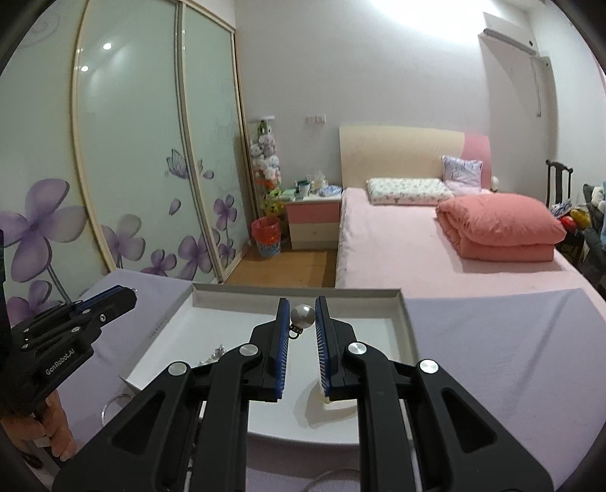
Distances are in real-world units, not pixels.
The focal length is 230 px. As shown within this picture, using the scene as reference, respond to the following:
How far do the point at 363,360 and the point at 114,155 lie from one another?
1206mm

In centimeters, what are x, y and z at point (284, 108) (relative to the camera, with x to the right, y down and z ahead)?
(-16.6, -123.0, 184.4)

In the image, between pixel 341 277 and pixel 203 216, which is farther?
pixel 203 216

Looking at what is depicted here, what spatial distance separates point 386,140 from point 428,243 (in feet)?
3.67

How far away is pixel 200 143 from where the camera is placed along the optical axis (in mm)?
1383

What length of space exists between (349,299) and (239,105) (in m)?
2.16

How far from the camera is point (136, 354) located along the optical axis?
218 millimetres

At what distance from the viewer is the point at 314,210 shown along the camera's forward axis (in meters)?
1.86

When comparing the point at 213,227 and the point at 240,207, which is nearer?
the point at 213,227

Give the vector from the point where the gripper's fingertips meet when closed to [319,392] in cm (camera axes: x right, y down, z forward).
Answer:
(1.6, 11.3, 7.5)

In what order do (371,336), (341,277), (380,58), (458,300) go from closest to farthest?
(371,336) → (458,300) → (341,277) → (380,58)

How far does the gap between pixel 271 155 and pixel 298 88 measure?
0.68 meters

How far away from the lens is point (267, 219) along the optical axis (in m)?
2.04

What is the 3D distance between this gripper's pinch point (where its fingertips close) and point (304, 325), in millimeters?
13

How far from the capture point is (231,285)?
1.125 feet

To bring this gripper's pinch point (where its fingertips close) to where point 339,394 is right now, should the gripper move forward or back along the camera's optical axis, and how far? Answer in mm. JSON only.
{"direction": "back", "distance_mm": 65}

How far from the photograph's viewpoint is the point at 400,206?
1.52 m

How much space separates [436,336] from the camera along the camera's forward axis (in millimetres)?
244

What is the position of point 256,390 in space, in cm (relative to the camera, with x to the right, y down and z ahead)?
(-1.5, 4.6, 6.3)

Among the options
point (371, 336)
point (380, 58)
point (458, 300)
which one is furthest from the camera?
point (380, 58)

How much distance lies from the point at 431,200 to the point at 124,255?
189.1 cm

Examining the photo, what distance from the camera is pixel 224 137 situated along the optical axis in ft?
5.48

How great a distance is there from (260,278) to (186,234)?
0.65m

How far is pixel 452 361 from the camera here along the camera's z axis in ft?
0.67

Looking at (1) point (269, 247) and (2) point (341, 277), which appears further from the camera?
(1) point (269, 247)

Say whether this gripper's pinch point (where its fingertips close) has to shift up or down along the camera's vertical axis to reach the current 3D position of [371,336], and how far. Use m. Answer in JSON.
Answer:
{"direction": "down", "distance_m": 0.076}

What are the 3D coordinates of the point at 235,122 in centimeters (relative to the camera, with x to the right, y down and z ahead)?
(-60.2, -110.5, 182.4)
